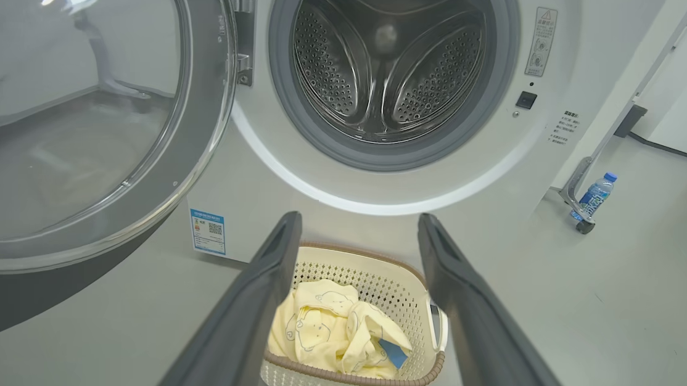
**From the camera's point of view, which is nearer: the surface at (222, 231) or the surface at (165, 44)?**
the surface at (165, 44)

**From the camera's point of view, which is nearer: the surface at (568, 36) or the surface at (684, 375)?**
the surface at (568, 36)

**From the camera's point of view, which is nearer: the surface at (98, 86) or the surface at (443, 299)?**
the surface at (443, 299)

